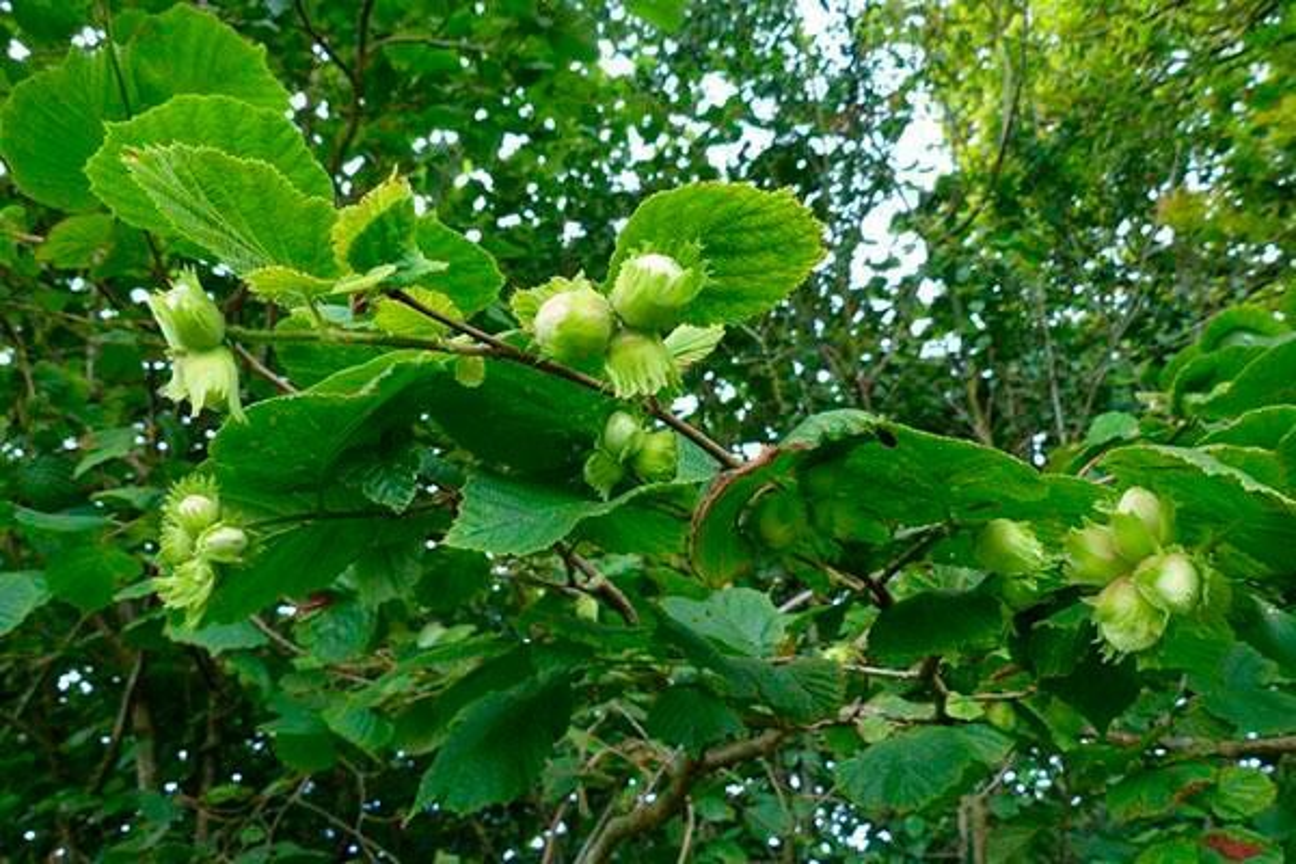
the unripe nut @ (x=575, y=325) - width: 17 millimeters
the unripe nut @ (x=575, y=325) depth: 402 millimeters
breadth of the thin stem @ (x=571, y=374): 3 millimeters
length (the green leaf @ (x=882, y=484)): 98 millimeters
